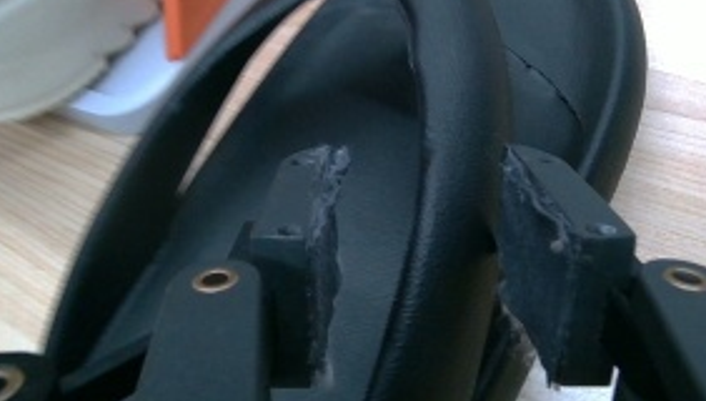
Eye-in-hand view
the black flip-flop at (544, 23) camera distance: 17.1 centimetres
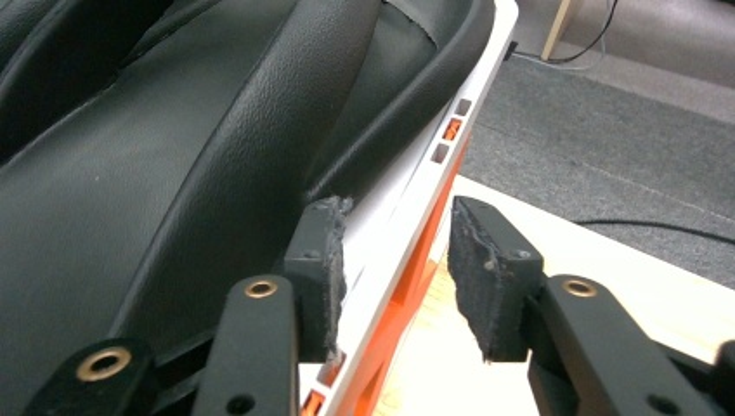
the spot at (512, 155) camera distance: 116.6 centimetres
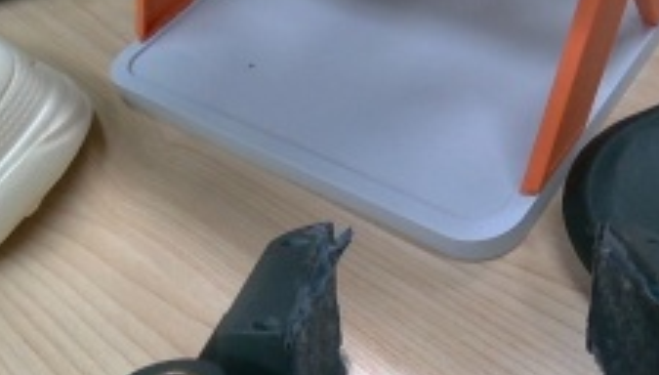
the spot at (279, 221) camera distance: 27.0 centimetres
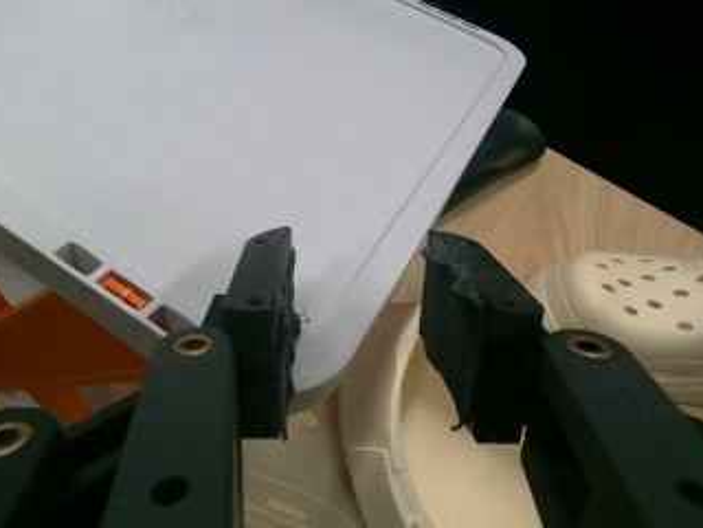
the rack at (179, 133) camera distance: 14.4 centimetres
